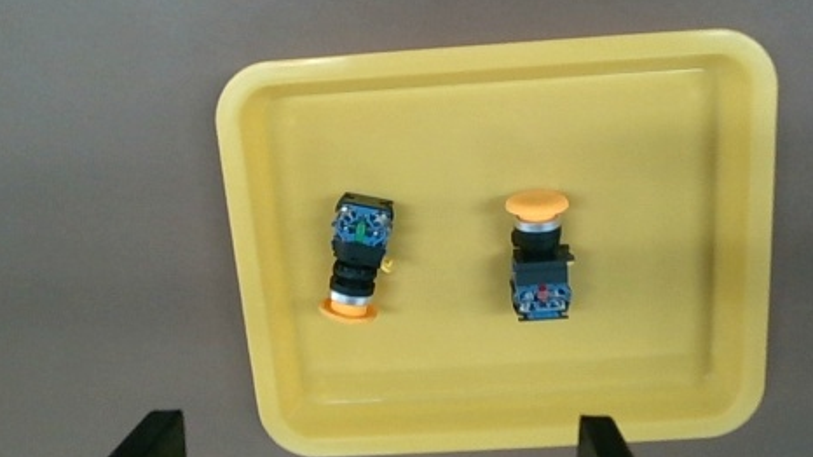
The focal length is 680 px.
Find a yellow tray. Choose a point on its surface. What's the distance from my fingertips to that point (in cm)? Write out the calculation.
Where the fingertips would meet: pixel (389, 433), depth ≈ 16.4 cm
Yellow tray: pixel (644, 124), depth ≈ 42.6 cm
Ahead = object depth − fingertip depth = 42.6 − 16.4 = 26.2 cm
Right of the fingertips ≈ 14.4 cm
Down from the fingertips ≈ -10.0 cm
Total distance = √(ahead² + right² + down²) = √(26.2² + 14.4² + (-10.0)²) = 31.5 cm
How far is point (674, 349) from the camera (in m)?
0.462
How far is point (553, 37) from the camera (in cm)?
41.6
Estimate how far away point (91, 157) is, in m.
0.442
